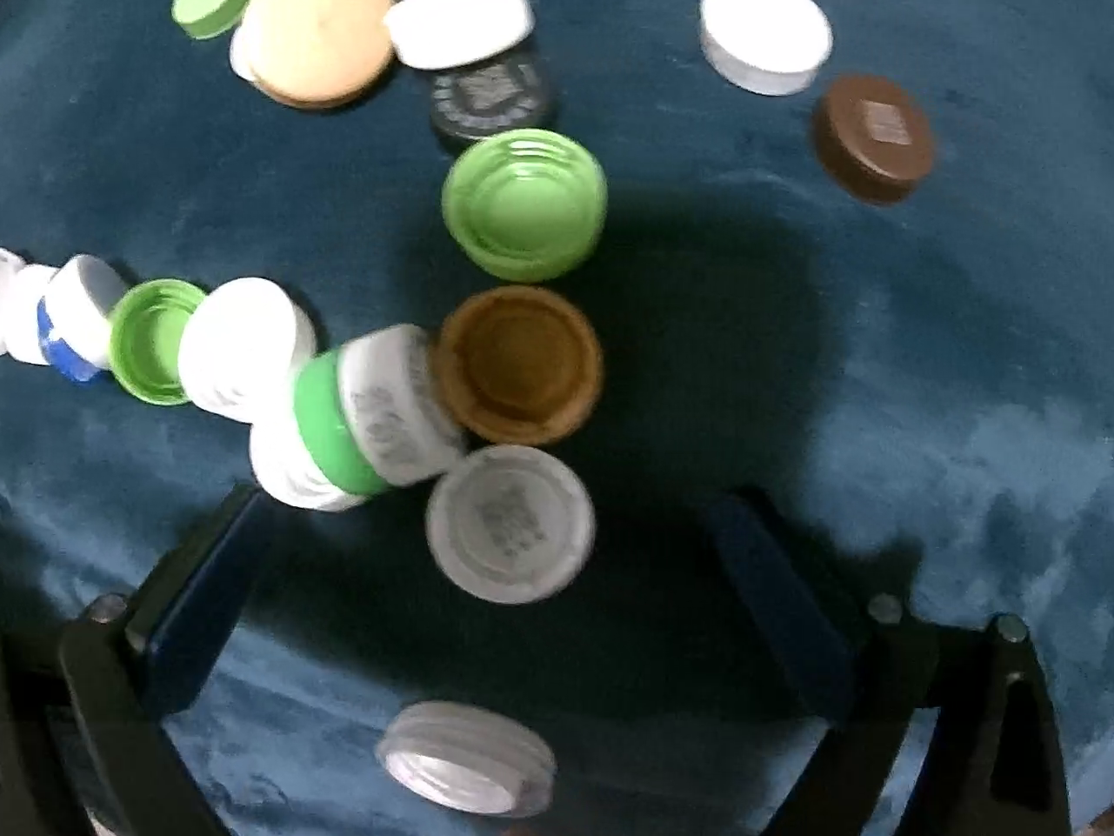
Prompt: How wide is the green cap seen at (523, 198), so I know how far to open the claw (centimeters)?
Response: 3.1 cm

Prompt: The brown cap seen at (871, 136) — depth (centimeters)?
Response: 8.7 cm

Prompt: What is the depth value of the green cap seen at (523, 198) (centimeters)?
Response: 10.1 cm

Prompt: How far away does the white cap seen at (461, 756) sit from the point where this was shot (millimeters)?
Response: 88 mm

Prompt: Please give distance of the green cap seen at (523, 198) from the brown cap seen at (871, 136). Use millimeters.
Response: 79 mm

